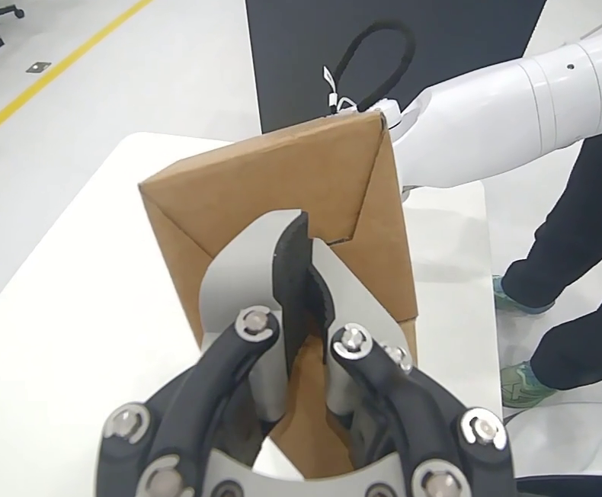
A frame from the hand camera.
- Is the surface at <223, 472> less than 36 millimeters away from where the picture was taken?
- no
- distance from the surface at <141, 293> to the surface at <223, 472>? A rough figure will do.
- roughly 420 millimeters
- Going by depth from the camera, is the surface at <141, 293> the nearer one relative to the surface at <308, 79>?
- yes
